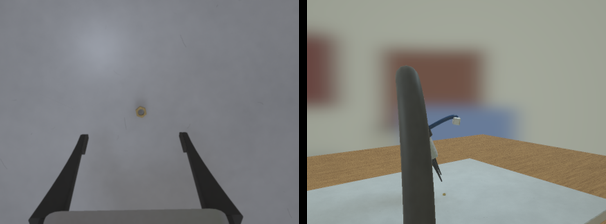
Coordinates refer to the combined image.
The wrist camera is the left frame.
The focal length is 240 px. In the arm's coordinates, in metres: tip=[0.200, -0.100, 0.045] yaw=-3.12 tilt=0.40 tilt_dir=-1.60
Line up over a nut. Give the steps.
Nut: at (142, 114)
Going straight down, the gripper lands at: (132, 120)
Gap right in the picture ≈ 0.010 m
Gap up in the picture ≈ 0.006 m
Picture right, in the arm's axes = (cos(yaw), sin(yaw)) = (cos(-3.12), sin(-3.12)) = (-1.000, -0.022)
Picture up, in the arm's axes = (-sin(yaw), cos(yaw)) = (0.022, -1.000)
Move = gap right * picture right + gap up * picture up = 0.010 * (-1.000, -0.022) + 0.006 * (0.022, -1.000) = (-0.010, -0.006) m
New position = tip + move = (0.200, -0.100) + (-0.010, -0.006) = (0.190, -0.106) m
Length of the move = sqrt((-0.010)^2 + (-0.006)^2) = 0.012 m
Lined up before the move (within 0.02 m)? 0.012 < 0.02, so yes
